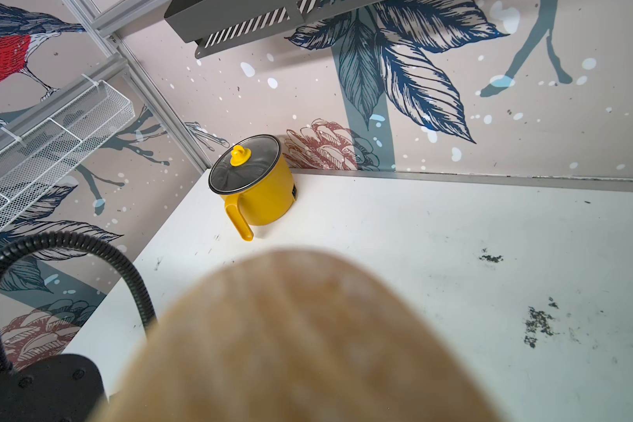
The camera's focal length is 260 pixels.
| distance the yellow pot at (250, 174) to the handle at (232, 200) | 2.4 inches |
| width of the yellow pot | 5.9 inches |
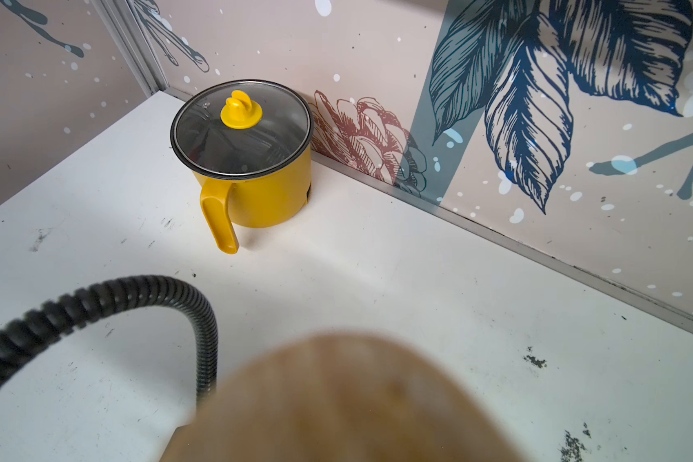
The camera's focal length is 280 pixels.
| distance the yellow pot at (243, 150) to the handle at (215, 191) | 2.2 inches |
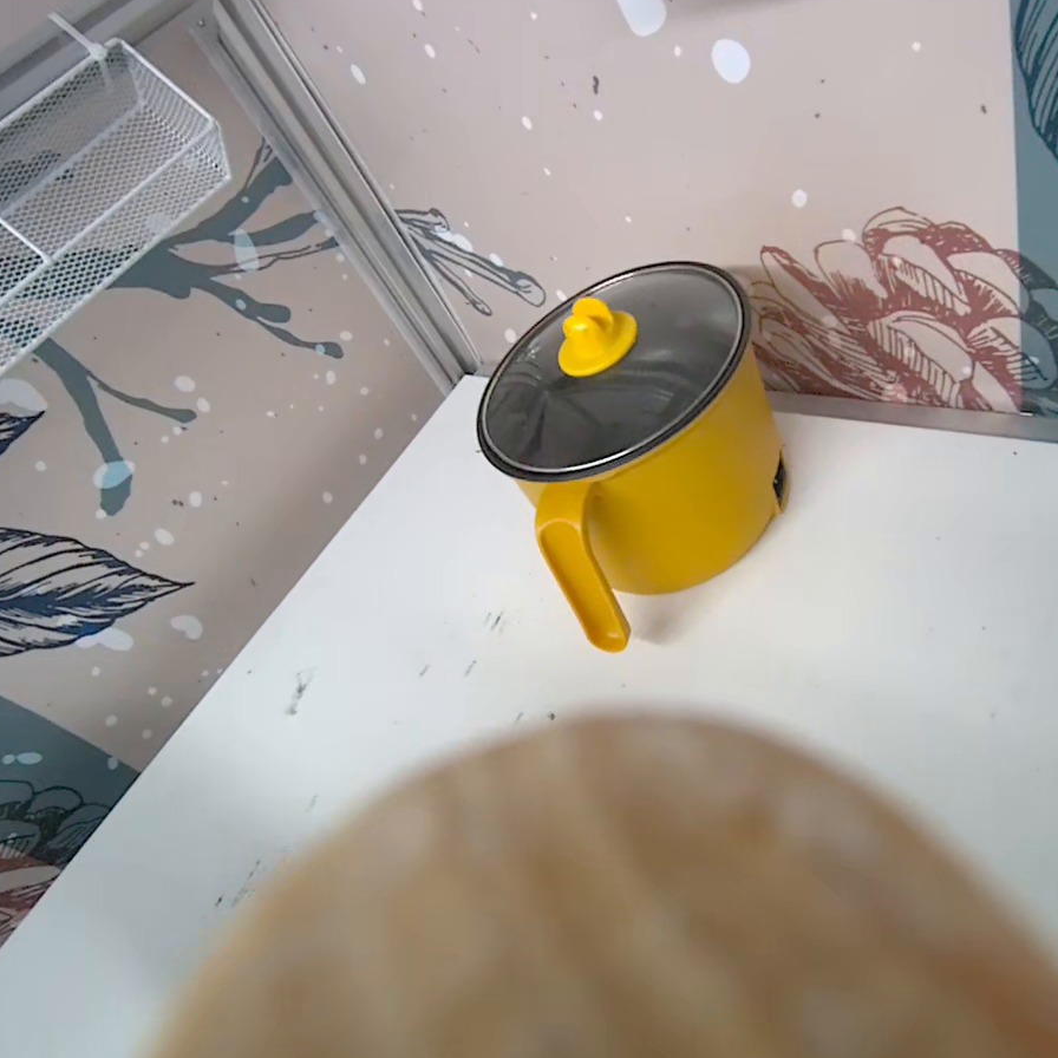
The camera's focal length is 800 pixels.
| distance the yellow pot at (624, 407) to the handle at (561, 535) | 2.9 inches |
